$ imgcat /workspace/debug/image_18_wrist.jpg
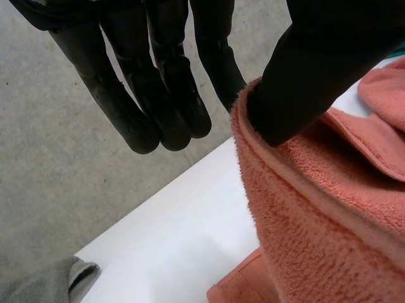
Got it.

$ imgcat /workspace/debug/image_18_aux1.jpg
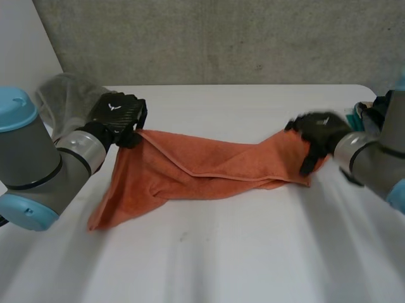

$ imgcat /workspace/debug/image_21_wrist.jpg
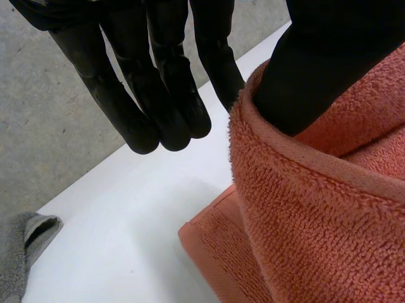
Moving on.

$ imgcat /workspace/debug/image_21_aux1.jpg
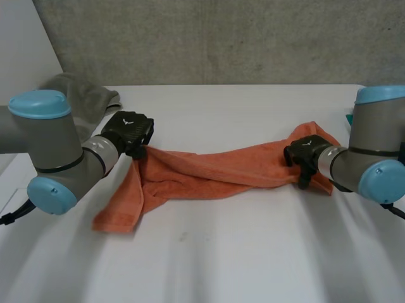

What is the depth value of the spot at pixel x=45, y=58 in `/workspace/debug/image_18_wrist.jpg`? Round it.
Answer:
The range from the camera to the spot at pixel x=45, y=58 in `/workspace/debug/image_18_wrist.jpg` is 51 cm.
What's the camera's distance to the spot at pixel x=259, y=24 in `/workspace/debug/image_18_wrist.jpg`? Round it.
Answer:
In camera coordinates, the spot at pixel x=259, y=24 in `/workspace/debug/image_18_wrist.jpg` has a depth of 76 cm.
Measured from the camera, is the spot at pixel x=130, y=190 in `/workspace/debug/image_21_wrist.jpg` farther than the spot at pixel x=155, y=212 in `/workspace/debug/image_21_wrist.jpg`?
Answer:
Yes.
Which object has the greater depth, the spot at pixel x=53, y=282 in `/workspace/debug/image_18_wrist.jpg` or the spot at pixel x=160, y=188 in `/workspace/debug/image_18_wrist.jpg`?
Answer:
Between the spot at pixel x=160, y=188 in `/workspace/debug/image_18_wrist.jpg` and the spot at pixel x=53, y=282 in `/workspace/debug/image_18_wrist.jpg`, the one that lies farther from the camera is the spot at pixel x=160, y=188 in `/workspace/debug/image_18_wrist.jpg`.
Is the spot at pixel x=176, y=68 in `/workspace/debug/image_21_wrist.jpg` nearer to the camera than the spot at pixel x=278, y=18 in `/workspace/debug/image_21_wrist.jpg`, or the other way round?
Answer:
In the depth comparison of the spot at pixel x=278, y=18 in `/workspace/debug/image_21_wrist.jpg` and the spot at pixel x=176, y=68 in `/workspace/debug/image_21_wrist.jpg`, the closer one is the spot at pixel x=176, y=68 in `/workspace/debug/image_21_wrist.jpg`.
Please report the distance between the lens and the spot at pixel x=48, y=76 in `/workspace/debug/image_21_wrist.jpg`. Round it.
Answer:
The camera's distance to the spot at pixel x=48, y=76 in `/workspace/debug/image_21_wrist.jpg` comes out to 48 cm.
